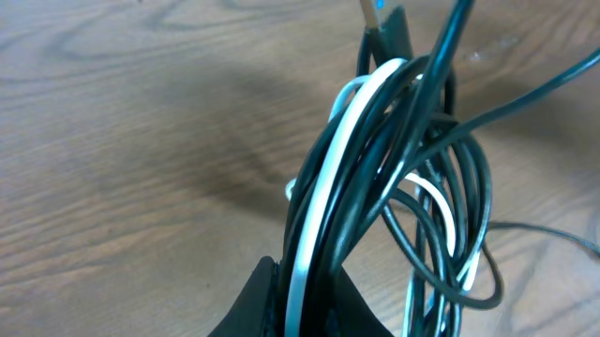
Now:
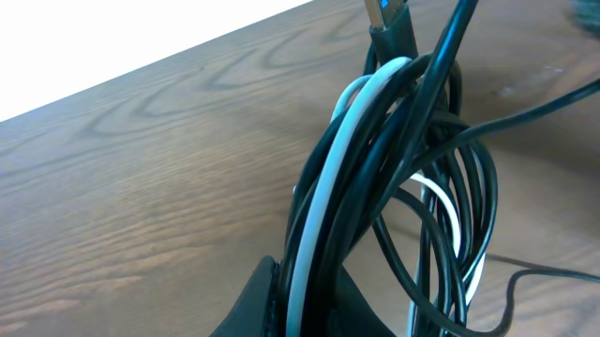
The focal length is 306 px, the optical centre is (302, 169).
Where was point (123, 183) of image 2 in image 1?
[47, 150]
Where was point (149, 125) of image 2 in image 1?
[74, 72]
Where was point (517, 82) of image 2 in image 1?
[483, 49]
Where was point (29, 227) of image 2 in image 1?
out of view
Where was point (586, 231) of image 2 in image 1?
[537, 187]
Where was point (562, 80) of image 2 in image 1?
[517, 51]
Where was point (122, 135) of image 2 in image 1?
[31, 83]
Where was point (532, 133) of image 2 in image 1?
[496, 99]
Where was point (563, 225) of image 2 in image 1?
[522, 182]
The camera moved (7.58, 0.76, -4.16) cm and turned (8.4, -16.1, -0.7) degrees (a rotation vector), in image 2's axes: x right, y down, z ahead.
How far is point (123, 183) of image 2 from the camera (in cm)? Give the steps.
Match in image 1: (47, 150)
Lens distortion: small
Corrected for the turn = (47, 150) rotated by (-8.4, 16.1, 0.7) degrees = (167, 193)
Shift in x = 167 - 123 = 44 px
Pixels from centre = 167 - 302 = -135 px
Depth = (focal length · move right - pixels from centre · move ahead) / shift = (306 · 7.58 - (-135) · (-4.16)) / 44 = (2319.48 - 561.6) / 44 = 1757.88 / 44 = 40.0 cm
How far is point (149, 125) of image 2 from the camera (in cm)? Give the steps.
Match in image 1: (74, 72)
Lens distortion: small
Corrected for the turn = (74, 72) rotated by (-8.4, 16.1, 0.7) degrees = (192, 128)
Shift in x = 192 - 149 = 43 px
Pixels from centre = 192 - 302 = -110 px
Depth = (focal length · move right - pixels from centre · move ahead) / shift = (306 · 7.58 - (-110) · (-4.16)) / 43 = (2319.48 - 457.6) / 43 = 1861.88 / 43 = 43.3 cm
